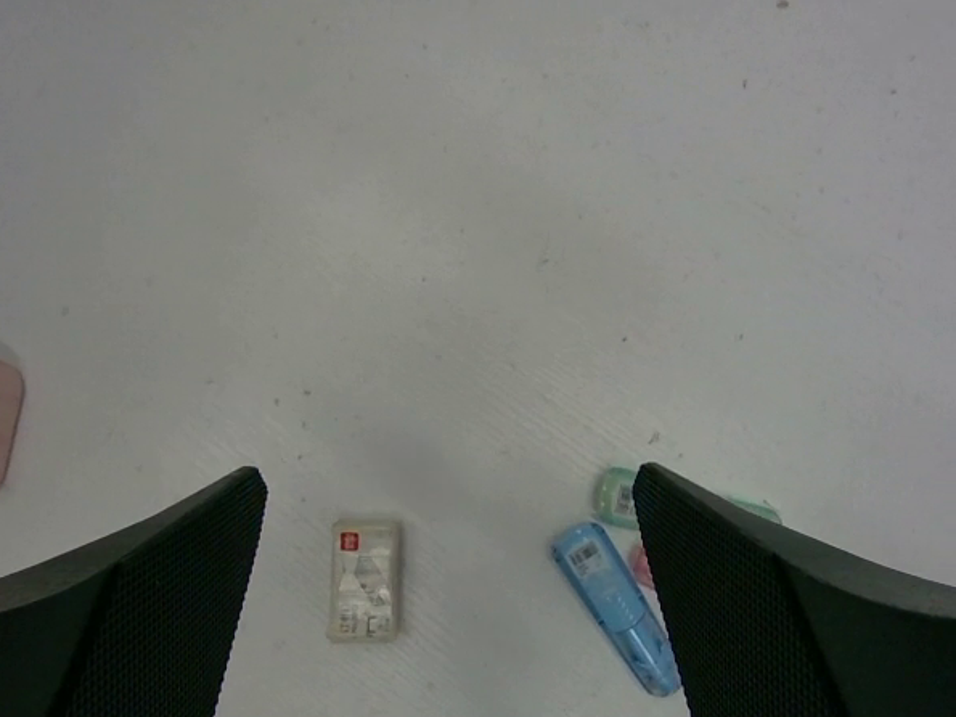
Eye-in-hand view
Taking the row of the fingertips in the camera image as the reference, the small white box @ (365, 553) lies below it.
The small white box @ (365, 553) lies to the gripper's left.
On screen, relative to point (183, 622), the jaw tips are higher.
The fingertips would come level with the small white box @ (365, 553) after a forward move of 46 millimeters.
